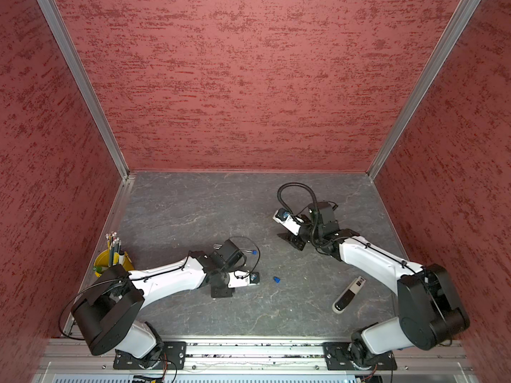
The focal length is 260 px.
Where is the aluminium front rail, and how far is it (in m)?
(200, 355), 0.770 m
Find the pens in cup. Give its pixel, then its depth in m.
(114, 242), 0.802 m
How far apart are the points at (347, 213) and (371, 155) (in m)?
0.32
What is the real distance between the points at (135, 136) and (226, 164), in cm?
41.7
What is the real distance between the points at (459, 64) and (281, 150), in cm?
63.7
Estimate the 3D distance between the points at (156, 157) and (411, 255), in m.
1.14
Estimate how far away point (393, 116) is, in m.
1.04
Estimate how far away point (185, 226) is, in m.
1.04
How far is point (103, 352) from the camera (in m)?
0.45
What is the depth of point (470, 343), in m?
0.75
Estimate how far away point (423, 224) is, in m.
0.94
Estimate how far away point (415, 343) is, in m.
0.47
